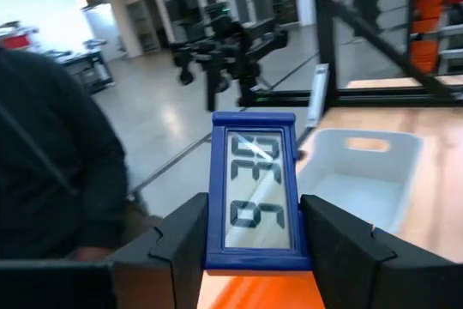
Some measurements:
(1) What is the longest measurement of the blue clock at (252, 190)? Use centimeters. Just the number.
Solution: 6.0
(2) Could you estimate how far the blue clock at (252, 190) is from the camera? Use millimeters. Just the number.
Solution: 103
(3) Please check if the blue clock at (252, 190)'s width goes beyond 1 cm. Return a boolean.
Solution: true
